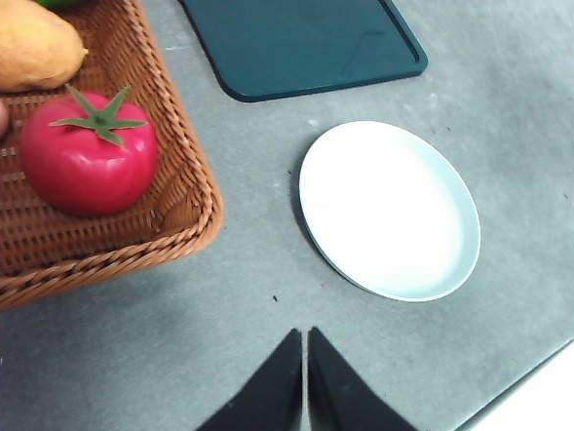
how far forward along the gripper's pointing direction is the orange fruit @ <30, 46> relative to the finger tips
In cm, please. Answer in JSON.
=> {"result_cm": 22}
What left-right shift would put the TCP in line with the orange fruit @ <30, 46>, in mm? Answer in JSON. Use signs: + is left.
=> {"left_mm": 186}
